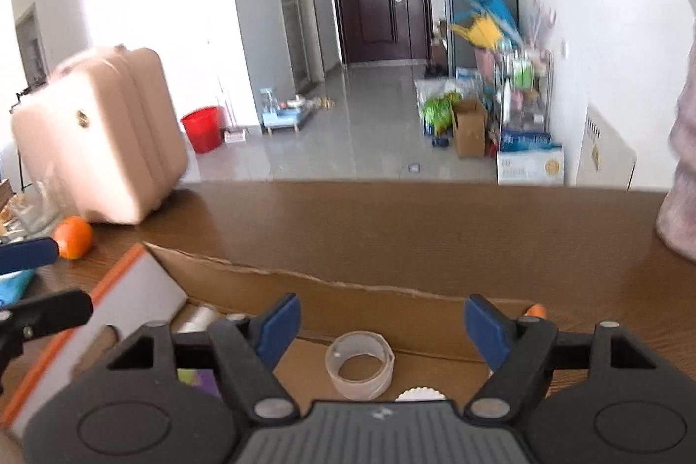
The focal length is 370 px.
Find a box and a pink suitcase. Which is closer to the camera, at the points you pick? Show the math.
Box: at (469, 114), depth: about 206.3 cm
Pink suitcase: at (101, 127), depth: about 34.7 cm
Depths: 34.7 < 206.3
Closer: pink suitcase
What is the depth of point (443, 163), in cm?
214.5
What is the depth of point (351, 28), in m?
4.184
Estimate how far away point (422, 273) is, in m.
0.333
